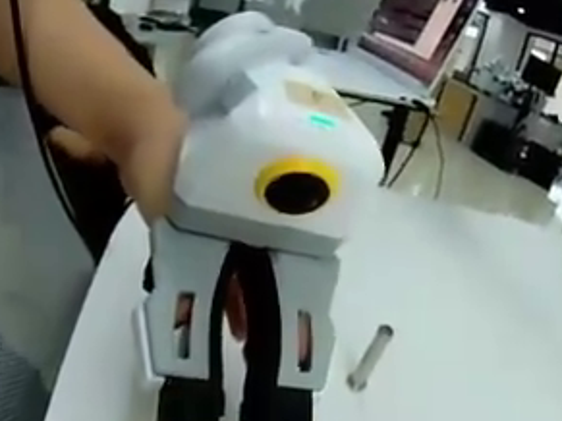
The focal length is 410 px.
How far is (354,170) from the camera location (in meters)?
0.13

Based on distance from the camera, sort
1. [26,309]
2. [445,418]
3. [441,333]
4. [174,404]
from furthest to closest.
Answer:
[441,333] > [445,418] > [26,309] > [174,404]

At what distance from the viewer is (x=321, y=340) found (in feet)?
0.54

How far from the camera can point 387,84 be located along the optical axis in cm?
66.0

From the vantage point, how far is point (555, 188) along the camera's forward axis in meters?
4.30

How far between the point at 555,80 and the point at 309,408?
211.77 inches

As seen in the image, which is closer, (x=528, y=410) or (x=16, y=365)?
(x=16, y=365)

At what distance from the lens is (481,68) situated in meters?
4.79

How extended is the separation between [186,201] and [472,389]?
30.1cm

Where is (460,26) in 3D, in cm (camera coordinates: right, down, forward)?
(29.1, -30.2, 56.8)

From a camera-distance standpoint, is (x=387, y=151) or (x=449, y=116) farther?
(x=449, y=116)

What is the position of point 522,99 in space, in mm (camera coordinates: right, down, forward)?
(3057, -1489, 4415)

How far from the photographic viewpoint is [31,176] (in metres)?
0.26

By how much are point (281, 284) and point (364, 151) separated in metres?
0.07

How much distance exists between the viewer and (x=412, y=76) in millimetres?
653

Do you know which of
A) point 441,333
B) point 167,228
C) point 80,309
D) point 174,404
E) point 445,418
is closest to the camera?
point 174,404

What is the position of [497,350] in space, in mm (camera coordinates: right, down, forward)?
(224, 132, 358)

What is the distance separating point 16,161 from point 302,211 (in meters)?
0.22

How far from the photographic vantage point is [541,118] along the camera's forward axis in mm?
4347

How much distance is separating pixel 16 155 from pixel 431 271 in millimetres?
437

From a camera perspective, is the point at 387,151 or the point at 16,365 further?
the point at 387,151

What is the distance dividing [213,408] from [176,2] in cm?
597.0

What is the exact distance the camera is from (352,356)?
0.31 metres
